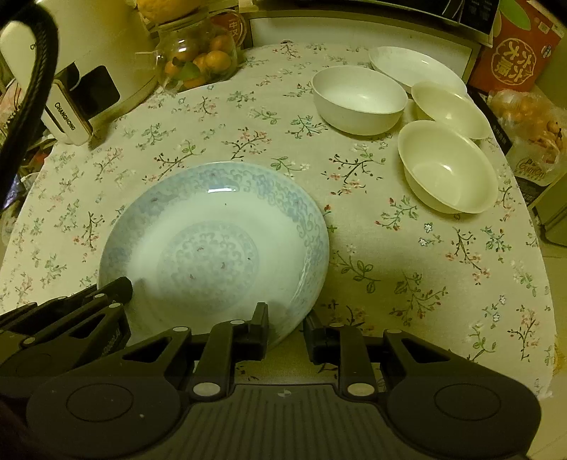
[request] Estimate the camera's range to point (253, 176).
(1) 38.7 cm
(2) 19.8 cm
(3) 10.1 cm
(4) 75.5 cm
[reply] 2
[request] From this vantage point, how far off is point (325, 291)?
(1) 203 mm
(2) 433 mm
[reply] 1
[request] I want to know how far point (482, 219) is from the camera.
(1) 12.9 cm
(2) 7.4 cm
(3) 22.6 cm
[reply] 3
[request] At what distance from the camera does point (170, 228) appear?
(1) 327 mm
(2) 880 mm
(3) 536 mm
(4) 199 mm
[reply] 4
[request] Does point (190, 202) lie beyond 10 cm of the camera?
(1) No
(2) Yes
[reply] 2
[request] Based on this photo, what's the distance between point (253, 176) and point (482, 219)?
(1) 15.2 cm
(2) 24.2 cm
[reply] 2
